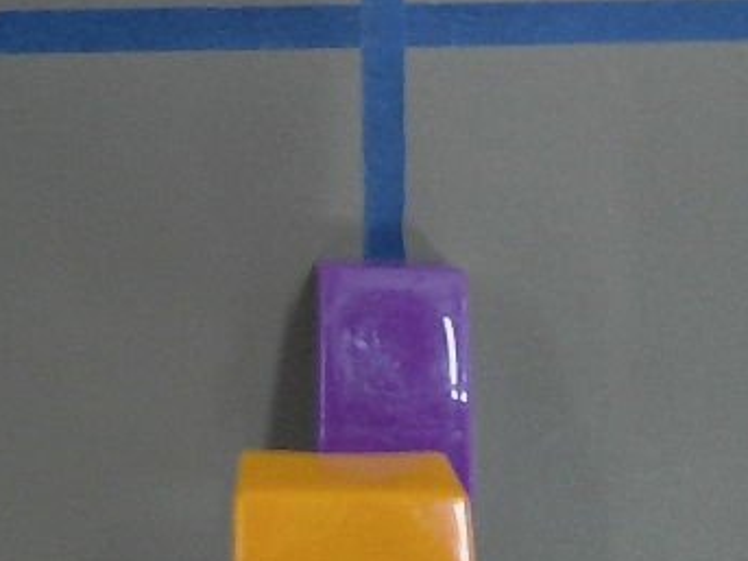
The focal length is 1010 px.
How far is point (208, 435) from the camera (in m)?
0.237
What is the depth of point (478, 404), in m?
0.236
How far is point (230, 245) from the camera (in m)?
0.235
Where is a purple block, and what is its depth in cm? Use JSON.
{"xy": [393, 319], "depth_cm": 21.7}
